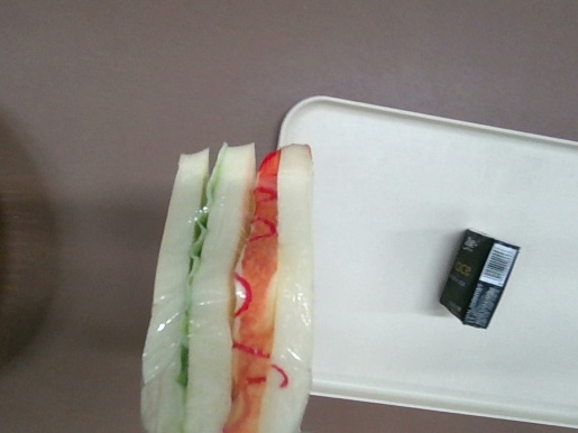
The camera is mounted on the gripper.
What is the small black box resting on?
A white tray

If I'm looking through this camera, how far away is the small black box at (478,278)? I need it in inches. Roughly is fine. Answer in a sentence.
That's 14 in.

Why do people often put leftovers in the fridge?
The cold slows the growth of germs, so the food stays safe to eat for longer.

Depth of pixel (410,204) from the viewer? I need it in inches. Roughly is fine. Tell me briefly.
Around 15 in.

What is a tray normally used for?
It is used for carrying or holding several items at once.

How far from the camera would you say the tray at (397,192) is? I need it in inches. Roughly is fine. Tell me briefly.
Estimated at 15 in.

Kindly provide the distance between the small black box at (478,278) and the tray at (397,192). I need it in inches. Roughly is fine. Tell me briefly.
Around 4 in.

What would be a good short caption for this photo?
Wrapped sandwich near a white tray

